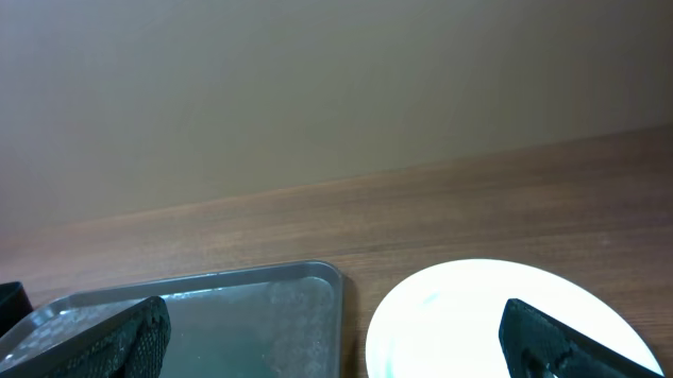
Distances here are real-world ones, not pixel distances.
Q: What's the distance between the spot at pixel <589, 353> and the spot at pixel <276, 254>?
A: About 418 mm.
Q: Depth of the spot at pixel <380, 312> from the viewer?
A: 290 mm or so.
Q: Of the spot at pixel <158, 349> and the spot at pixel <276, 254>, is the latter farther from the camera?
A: Yes
